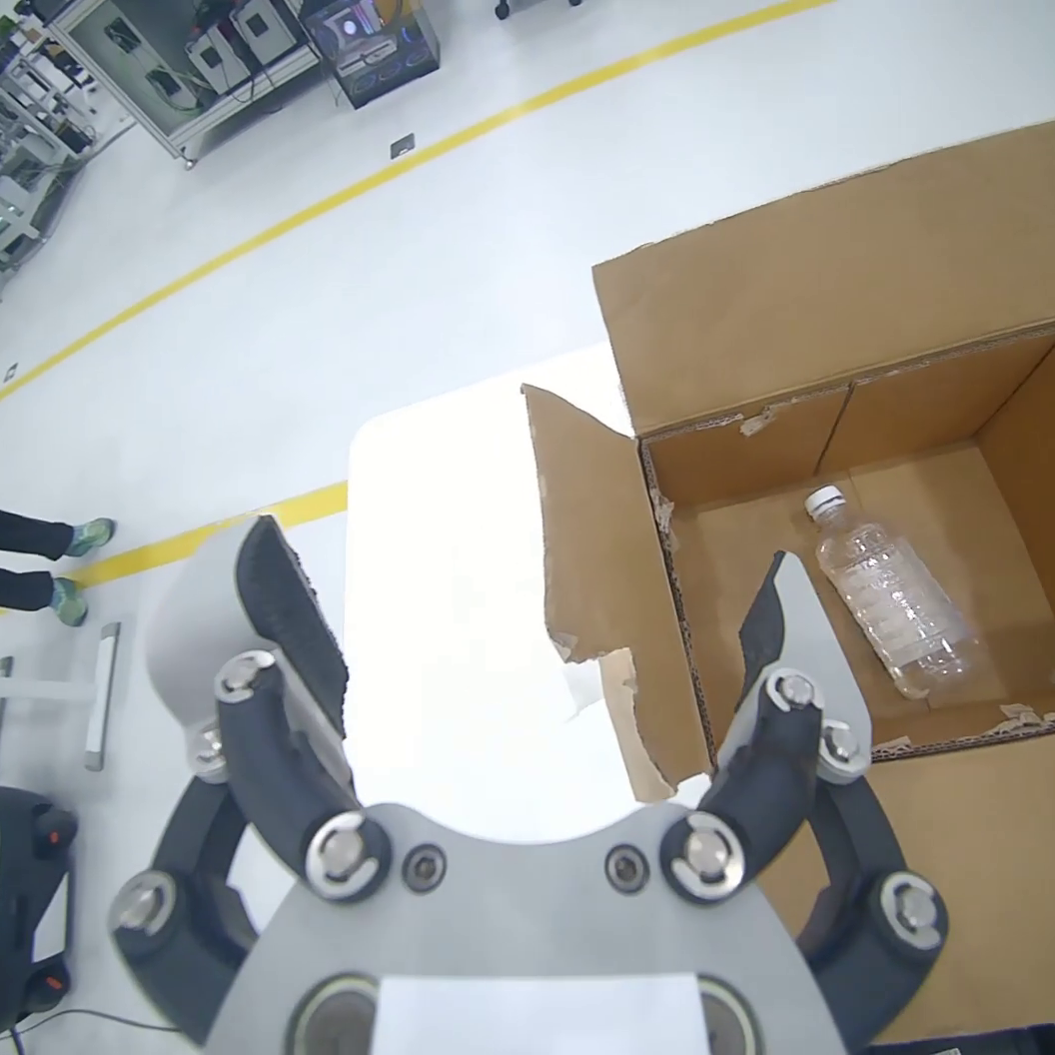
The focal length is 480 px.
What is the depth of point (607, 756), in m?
0.45
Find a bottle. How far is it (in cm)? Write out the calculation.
Location: (920, 635)
Edge pixels: (825, 487), (952, 687)
Span in the image = sqrt((952 - 825)^2 + (687 - 487)^2) = 237 px
True span ≈ 19.2 cm
Depth = focal length * true span / span in the image = 480 * 19.2 / 237 = 38.9 cm
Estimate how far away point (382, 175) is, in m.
1.95
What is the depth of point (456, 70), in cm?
205.4
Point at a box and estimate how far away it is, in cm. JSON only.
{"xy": [884, 335], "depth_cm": 30.7}
